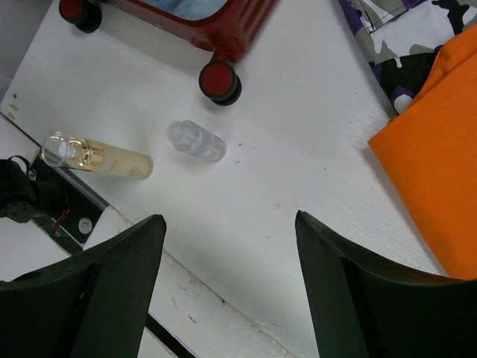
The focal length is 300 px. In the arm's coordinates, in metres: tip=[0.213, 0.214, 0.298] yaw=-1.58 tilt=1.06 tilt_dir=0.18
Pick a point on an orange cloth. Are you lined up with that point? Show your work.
Orange cloth: pixel (425, 149)
Going straight down, the gripper lands at: (300, 223)
Gap right in the picture ≈ 0.146 m
Gap up in the picture ≈ 0.078 m
Picture right, in the arm's axes = (cos(yaw), sin(yaw)) = (cos(-1.58), sin(-1.58)) = (-0.009, -1.000)
Picture up, in the arm's axes = (-sin(yaw), cos(yaw)) = (1.000, -0.009)
Move = gap right · picture right + gap up · picture up = 0.146 · (-0.009, -1.000) + 0.078 · (1.000, -0.009) = (0.077, -0.147) m
Target = tip + move = (0.213, 0.214) + (0.077, -0.147) = (0.290, 0.067) m
Distance to move = √(0.077² + (-0.147)²) = 0.166 m
Lined up (within 0.02 m)? 0.166 ≥ 0.02, so no
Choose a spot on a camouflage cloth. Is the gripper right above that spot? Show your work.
Camouflage cloth: pixel (401, 46)
Going straight down, the gripper lands at: (300, 223)
Gap right in the picture ≈ 0.137 m
Gap up in the picture ≈ 0.211 m
Picture right, in the arm's axes = (cos(yaw), sin(yaw)) = (cos(-1.58), sin(-1.58)) = (-0.009, -1.000)
Picture up, in the arm's axes = (-sin(yaw), cos(yaw)) = (1.000, -0.009)
Move = gap right · picture right + gap up · picture up = 0.137 · (-0.009, -1.000) + 0.211 · (1.000, -0.009) = (0.210, -0.139) m
Target = tip + move = (0.213, 0.214) + (0.210, -0.139) = (0.423, 0.075) m
Distance to move = √(0.210² + (-0.139)²) = 0.252 m
Lined up (within 0.02 m)? 0.252 ≥ 0.02, so no
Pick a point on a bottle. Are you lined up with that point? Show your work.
Bottle: pixel (62, 149)
Going straight down, the gripper lands at: (300, 223)
Gap right in the picture ≈ -0.255 m
Gap up in the picture ≈ 0.090 m
Picture right, in the arm's axes = (cos(yaw), sin(yaw)) = (cos(-1.58), sin(-1.58)) = (-0.009, -1.000)
Picture up, in the arm's axes = (-sin(yaw), cos(yaw)) = (1.000, -0.009)
Move = gap right · picture right + gap up · picture up = -0.255 · (-0.009, -1.000) + 0.090 · (1.000, -0.009) = (0.092, 0.254) m
Target = tip + move = (0.213, 0.214) + (0.092, 0.254) = (0.305, 0.468) m
Distance to move = √(0.092² + 0.254²) = 0.270 m
Lined up (within 0.02 m)? 0.270 ≥ 0.02, so no
